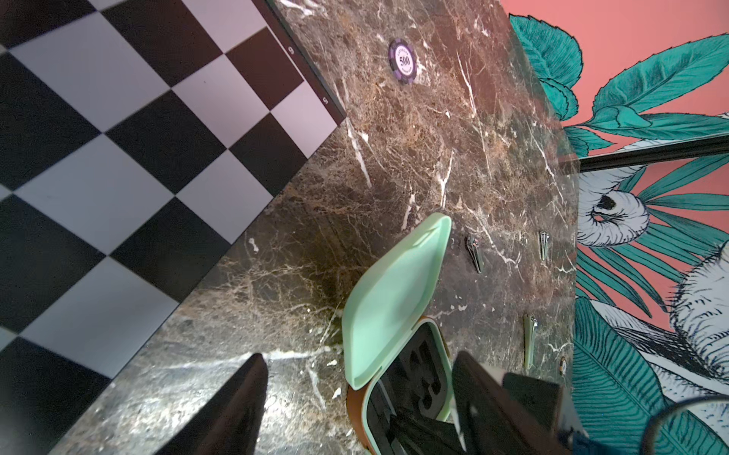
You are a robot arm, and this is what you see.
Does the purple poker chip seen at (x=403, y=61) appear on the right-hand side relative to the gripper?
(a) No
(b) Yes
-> b
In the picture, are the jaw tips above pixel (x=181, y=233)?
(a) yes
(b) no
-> b
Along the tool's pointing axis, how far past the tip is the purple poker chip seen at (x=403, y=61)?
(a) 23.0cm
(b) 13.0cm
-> a
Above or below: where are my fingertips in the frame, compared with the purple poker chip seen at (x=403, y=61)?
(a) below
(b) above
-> a
